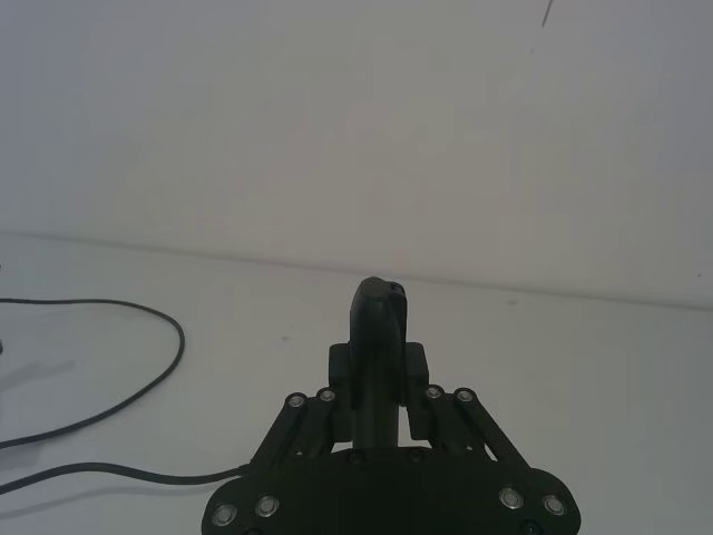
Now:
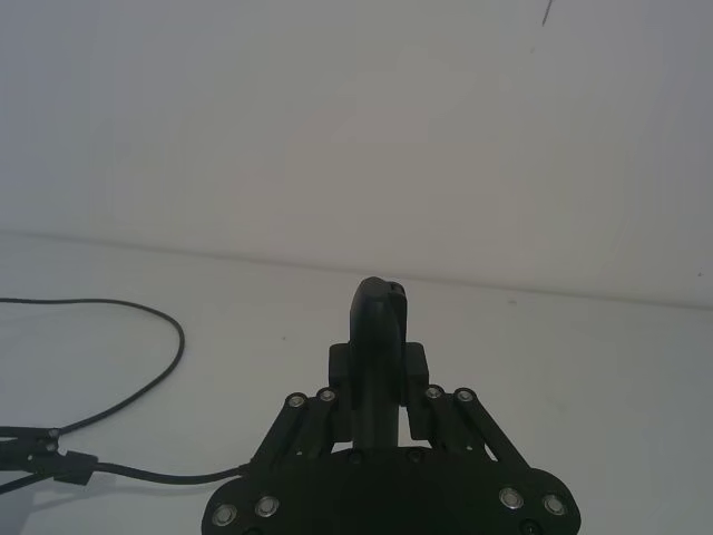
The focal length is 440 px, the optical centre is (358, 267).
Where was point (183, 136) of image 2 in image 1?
[183, 137]
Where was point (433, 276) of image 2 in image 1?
[433, 277]
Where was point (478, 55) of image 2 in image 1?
[477, 55]
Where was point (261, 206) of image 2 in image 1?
[261, 207]
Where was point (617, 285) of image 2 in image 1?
[617, 285]
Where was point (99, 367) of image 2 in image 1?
[99, 367]
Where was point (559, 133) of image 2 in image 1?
[559, 133]
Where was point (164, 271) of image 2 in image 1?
[164, 271]
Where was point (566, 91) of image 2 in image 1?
[566, 91]
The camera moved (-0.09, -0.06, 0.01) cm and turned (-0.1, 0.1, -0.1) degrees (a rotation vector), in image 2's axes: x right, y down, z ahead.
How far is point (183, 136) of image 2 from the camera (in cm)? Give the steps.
Same point in image 1: (183, 137)
Lens distortion: small
Corrected for the turn = (183, 137) rotated by (0.1, -0.1, 0.1) degrees = (182, 136)
Disparity in x = 182 - 183 = -1 px, too small to triangulate
Depth by eye ≈ 57.0 cm
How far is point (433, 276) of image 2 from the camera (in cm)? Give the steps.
Same point in image 1: (433, 277)
Lens distortion: small
Corrected for the turn = (433, 277) rotated by (0.1, -0.1, 0.1) degrees = (432, 276)
Disparity in x = 432 - 433 = -1 px, too small to triangulate
Depth by eye ≈ 60.0 cm
